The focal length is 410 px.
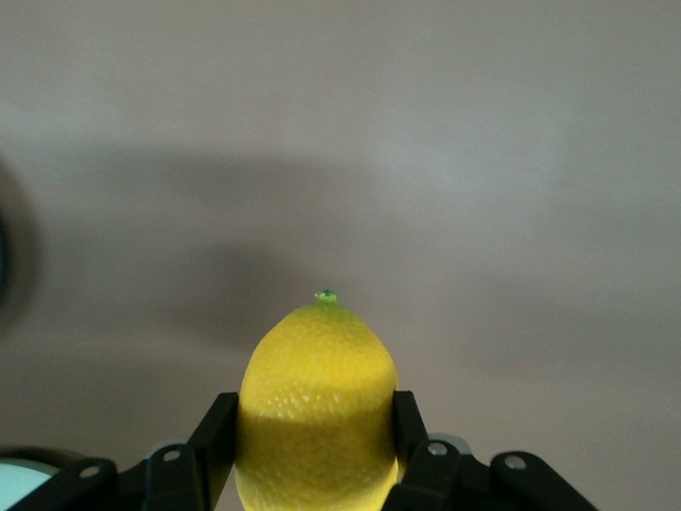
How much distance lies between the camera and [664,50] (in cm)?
27.8

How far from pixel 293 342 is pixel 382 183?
0.178m

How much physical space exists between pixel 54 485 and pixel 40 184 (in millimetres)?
280

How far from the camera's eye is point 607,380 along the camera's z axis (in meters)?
0.333

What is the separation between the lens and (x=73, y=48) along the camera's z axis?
0.926 ft

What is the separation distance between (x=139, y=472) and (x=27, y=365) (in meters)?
0.305

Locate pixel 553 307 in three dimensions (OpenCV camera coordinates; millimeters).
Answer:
(164, 39, 320)

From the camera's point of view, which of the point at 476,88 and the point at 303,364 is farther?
the point at 476,88

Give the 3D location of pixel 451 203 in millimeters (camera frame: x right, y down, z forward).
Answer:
(80, -39, 303)

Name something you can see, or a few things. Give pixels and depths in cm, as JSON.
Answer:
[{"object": "lemon", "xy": [317, 409], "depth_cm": 13.5}]

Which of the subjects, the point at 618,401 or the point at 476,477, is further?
the point at 618,401

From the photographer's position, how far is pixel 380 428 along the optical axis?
0.142m

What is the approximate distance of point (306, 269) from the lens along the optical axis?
0.316 m

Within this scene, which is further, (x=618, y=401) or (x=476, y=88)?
(x=618, y=401)

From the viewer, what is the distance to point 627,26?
27.4cm

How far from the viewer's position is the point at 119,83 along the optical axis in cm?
28.7

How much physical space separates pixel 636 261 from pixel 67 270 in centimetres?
43.9

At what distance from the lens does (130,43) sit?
0.281m
